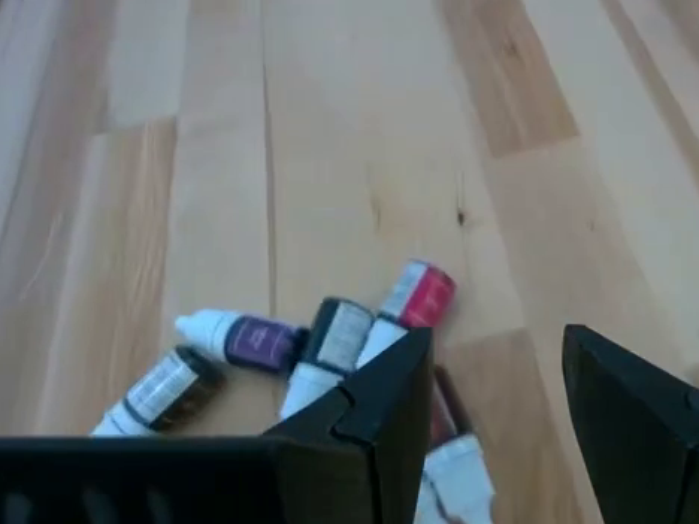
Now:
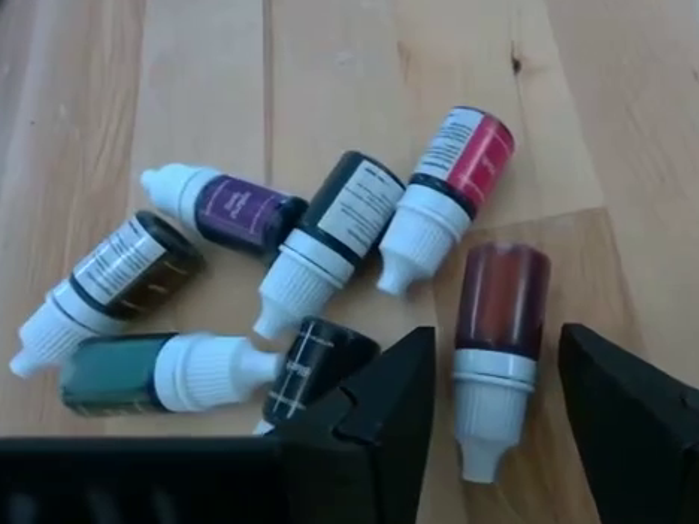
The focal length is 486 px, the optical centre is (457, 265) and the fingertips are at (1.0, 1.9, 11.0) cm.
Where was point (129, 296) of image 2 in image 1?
[169, 413]
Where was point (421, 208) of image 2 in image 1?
[385, 337]
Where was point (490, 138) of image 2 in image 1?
[433, 283]
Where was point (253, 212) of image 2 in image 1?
[271, 344]
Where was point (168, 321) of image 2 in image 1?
[197, 431]
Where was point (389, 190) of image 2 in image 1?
[363, 321]
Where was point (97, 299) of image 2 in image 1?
[145, 417]
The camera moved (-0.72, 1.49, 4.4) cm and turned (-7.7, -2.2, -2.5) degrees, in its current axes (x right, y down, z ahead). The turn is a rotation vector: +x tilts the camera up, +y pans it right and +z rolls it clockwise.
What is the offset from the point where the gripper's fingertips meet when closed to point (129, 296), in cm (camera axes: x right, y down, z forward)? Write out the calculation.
In image 1: (169, 413)
Lens distortion: small
With the camera's turn undone = (169, 413) rotated by (7.7, 2.2, 2.5) degrees = (197, 330)
Disparity in x = 197 - 129 = 68 px
Pixels from centre = 197 - 457 = -260 px
Depth = (focal length · move right - pixels from centre · move ahead) / disparity = (486 · (-0.72) - (-260) · 4.4) / 68 = (-349.92 - (-1144)) / 68 = 794.08 / 68 = 11.7 cm
Right of the camera = (x - centre x) · depth / focal length = (129 - 457) · 11.7 / 486 = -7.9 cm
Down from the camera = (y - centre y) · depth / focal length = (296 - 265) · 11.7 / 486 = 0.7 cm
Offset = (right, down, depth) - fingertips = (-7.9, 0.7, 11.7) - (1.0, 1.9, 11.0) = (-8.9, -1.2, 0.7) cm
Is that point where the fingertips would close? no
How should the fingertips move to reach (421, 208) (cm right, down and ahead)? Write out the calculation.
In image 1: (385, 337)
Lens distortion: small
With the camera's turn undone = (385, 337) rotated by (7.7, 2.2, 2.5) degrees = (403, 268)
Disparity in y = 268 - 208 = 60 px
Pixels from centre = 268 - 265 = 3 px
Depth = (focal length · move down - pixels from centre · move ahead) / disparity = (486 · 1.49 - 3 · 4.4) / 60 = (724.14 - 13.2) / 60 = 710.94 / 60 = 11.8 cm
Right of the camera = (x - centre x) · depth / focal length = (421 - 457) · 11.8 / 486 = -0.9 cm
Down from the camera = (y - centre y) · depth / focal length = (208 - 265) · 11.8 / 486 = -1.4 cm
Offset = (right, down, depth) - fingertips = (-0.9, -1.4, 11.8) - (1.0, 1.9, 11.0) = (-1.9, -3.3, 0.8) cm
Is that point where the fingertips would close? no
